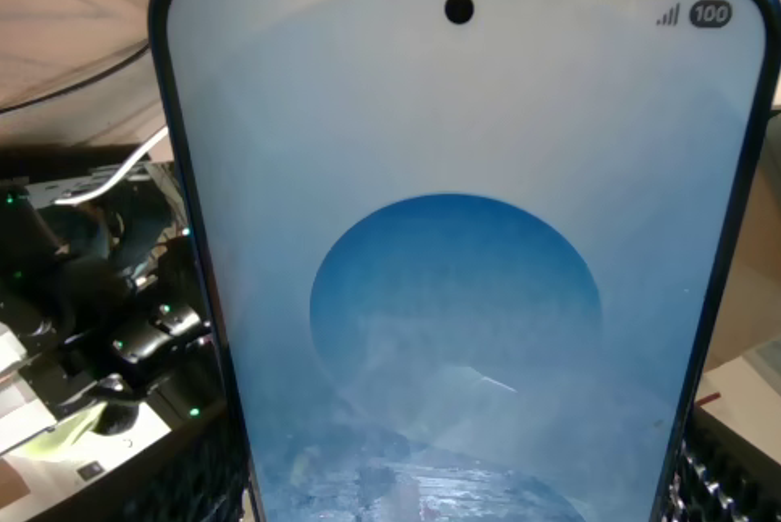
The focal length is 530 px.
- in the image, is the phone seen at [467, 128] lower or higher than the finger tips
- Higher.
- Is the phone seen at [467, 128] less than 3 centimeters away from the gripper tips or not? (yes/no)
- No.
